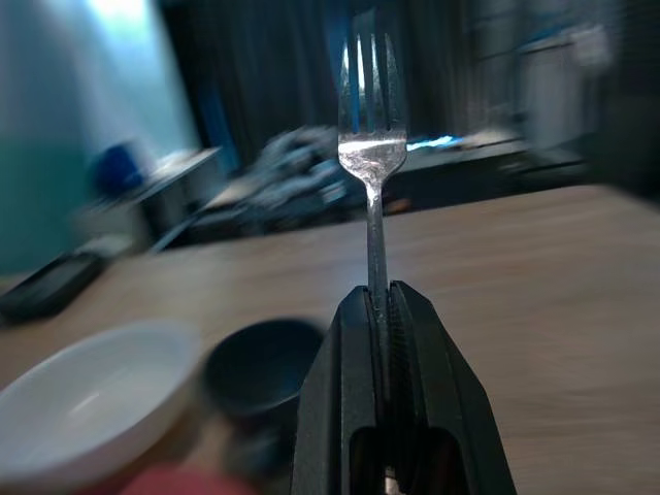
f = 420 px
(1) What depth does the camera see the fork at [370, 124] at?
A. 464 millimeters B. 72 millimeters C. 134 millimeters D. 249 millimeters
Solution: C. 134 millimeters
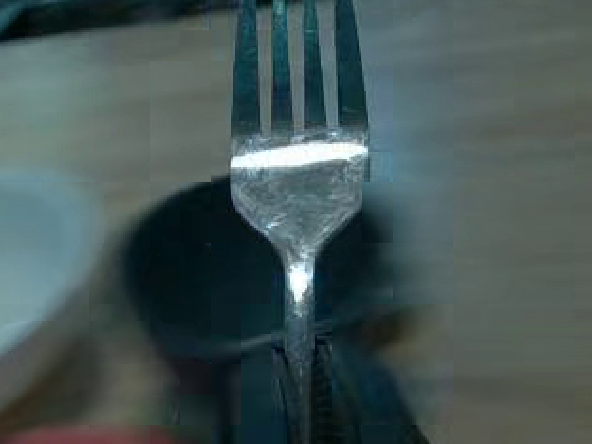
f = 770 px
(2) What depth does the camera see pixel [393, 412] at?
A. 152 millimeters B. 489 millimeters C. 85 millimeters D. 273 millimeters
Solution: C. 85 millimeters
